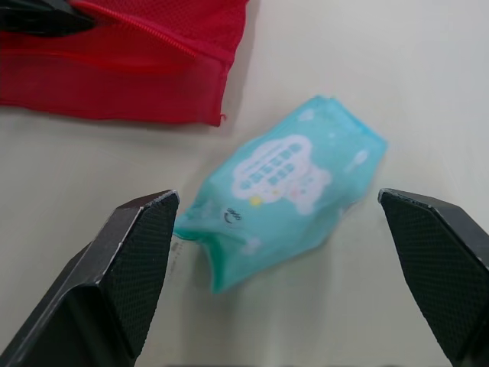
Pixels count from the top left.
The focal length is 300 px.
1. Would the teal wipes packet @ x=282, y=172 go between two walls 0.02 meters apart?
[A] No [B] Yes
A
